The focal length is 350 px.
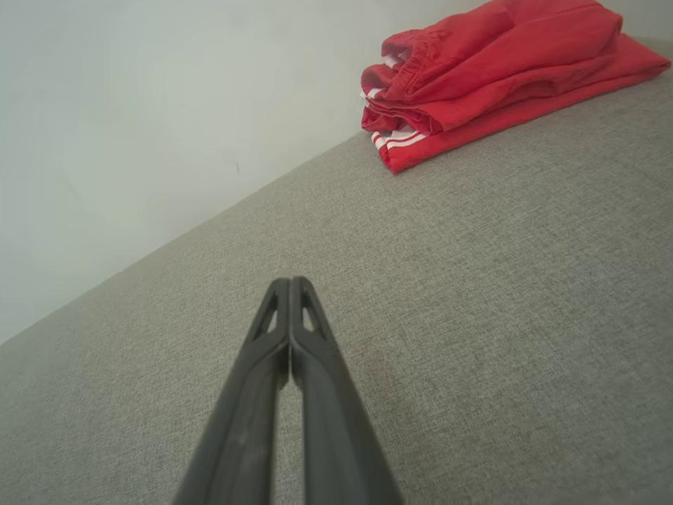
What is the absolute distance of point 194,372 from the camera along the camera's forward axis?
222 mm

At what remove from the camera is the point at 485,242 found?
200mm

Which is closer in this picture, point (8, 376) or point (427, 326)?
point (427, 326)

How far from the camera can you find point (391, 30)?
1.626 feet

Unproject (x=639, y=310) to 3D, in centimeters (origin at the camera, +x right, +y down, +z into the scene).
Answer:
(12.1, 2.3, 14.6)

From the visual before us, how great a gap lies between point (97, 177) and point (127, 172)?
0.050 m

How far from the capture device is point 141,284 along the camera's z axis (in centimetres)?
35.5

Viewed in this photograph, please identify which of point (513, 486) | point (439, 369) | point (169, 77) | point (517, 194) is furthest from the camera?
point (169, 77)

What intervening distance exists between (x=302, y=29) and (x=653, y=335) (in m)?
0.505

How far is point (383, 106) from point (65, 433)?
1.241 ft

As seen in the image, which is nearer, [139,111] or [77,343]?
[77,343]

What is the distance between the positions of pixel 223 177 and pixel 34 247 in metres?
0.371

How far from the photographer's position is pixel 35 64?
0.414 m

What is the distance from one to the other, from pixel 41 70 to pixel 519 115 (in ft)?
1.906

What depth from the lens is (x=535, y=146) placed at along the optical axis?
240 millimetres

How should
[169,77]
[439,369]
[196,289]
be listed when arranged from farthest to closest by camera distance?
[169,77], [196,289], [439,369]

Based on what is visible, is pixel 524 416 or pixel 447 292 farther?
pixel 447 292

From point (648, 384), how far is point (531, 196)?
0.370ft

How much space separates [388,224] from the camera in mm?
245

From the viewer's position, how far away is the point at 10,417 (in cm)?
28.0

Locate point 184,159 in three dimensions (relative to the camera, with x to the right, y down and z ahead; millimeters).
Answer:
(-247, -150, 531)

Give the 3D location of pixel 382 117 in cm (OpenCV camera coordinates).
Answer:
(4.4, -13.2, 34.2)

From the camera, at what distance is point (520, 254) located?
0.609 feet
